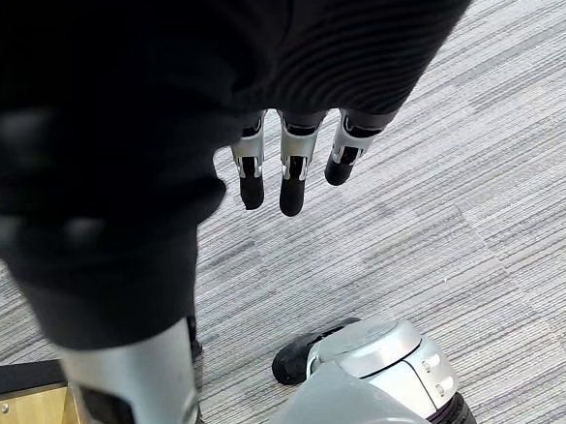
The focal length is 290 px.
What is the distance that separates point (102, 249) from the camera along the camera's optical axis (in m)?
0.040

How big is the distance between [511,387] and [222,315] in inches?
18.53

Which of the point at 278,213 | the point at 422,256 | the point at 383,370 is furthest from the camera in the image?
the point at 278,213

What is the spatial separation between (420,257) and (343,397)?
38.6 centimetres

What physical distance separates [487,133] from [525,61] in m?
0.171

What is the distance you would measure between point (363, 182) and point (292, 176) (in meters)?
0.412

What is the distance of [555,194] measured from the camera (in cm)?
49.4

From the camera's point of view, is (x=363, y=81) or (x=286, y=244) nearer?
(x=363, y=81)

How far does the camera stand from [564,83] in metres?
0.541

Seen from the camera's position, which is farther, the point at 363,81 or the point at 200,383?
the point at 200,383

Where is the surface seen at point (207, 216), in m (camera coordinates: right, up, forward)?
(-0.017, -0.001, 0.064)

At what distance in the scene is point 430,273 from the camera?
19.40 inches

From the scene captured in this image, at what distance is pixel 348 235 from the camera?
1.755 ft

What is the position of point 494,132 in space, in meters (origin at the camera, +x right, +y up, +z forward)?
(0.382, 0.144, 0.540)

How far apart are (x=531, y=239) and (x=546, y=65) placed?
340mm

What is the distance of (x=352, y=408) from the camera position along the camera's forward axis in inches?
6.23

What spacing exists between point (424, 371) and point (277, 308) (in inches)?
12.46

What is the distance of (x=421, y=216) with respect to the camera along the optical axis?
0.522 m

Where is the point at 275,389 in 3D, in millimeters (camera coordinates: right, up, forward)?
(-14, -301, 481)

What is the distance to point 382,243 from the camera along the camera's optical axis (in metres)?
0.520

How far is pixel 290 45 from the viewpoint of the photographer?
0.170 feet

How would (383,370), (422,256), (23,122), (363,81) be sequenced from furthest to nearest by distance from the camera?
(422,256) → (383,370) → (363,81) → (23,122)
